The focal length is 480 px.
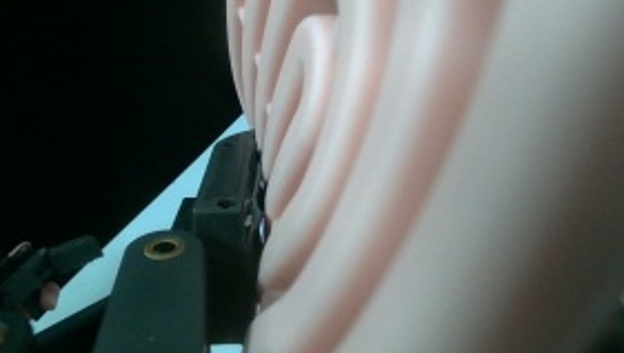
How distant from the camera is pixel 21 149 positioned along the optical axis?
964mm

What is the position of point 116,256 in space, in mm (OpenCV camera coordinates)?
(-216, 88, 523)

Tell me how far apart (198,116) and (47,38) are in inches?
14.50

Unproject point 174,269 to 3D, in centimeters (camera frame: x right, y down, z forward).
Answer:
(-2.3, 1.5, 7.9)

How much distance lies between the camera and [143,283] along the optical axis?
75 mm

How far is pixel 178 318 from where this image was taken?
0.225 feet

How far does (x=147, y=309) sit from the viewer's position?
70 millimetres

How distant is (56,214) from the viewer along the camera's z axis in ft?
3.375

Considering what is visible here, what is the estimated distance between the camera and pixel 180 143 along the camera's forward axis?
113.9 centimetres

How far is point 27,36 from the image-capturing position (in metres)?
0.920

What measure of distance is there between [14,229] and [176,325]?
3.665 feet

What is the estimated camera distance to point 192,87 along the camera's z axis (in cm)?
112.4

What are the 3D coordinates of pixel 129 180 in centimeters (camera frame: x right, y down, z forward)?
(-42.5, 1.0, 109.8)

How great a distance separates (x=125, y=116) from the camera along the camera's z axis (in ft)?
3.473

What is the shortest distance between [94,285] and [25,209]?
2.046 ft
